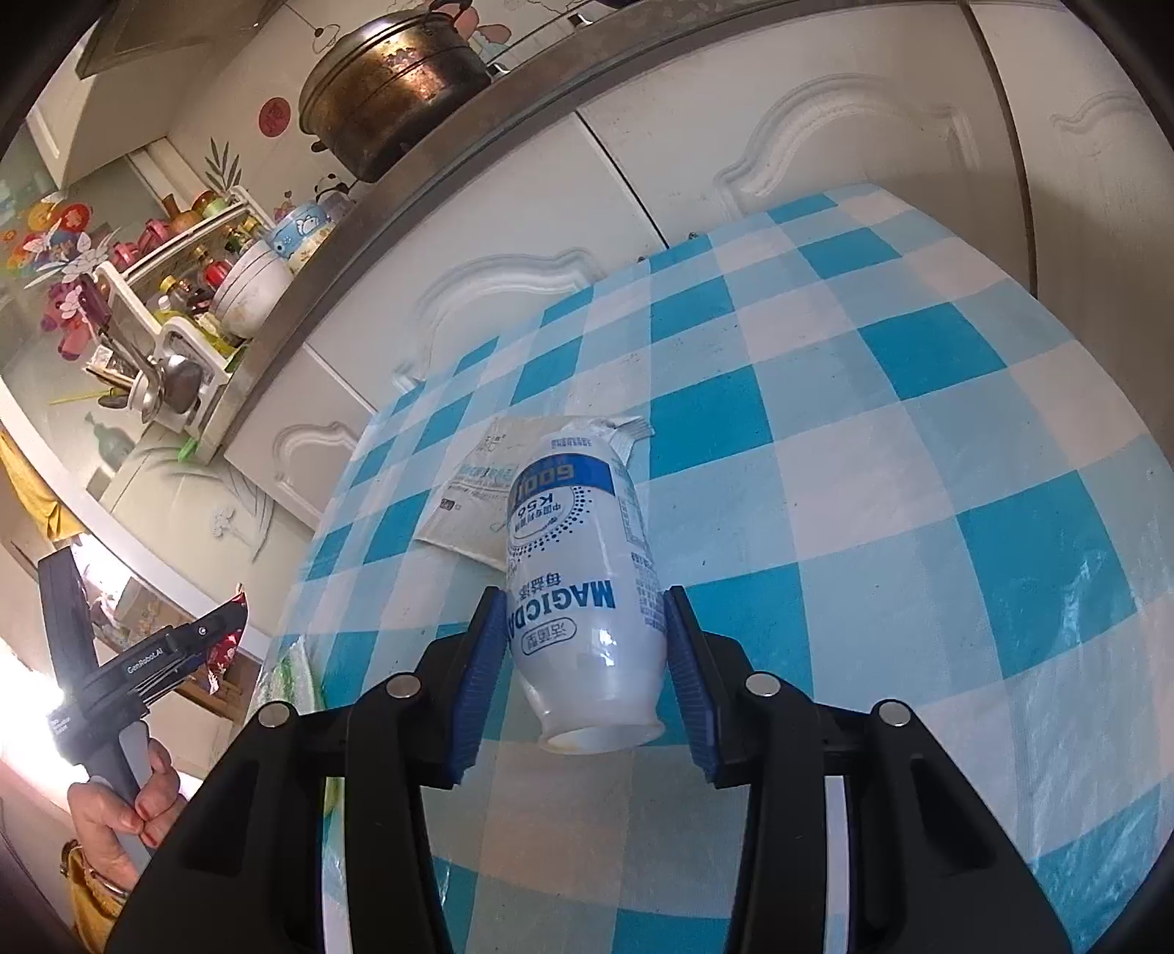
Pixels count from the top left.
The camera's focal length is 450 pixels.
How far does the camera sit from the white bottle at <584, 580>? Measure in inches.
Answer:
I'd say 4 in.
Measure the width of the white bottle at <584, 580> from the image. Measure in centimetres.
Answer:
I'd say 4 cm.
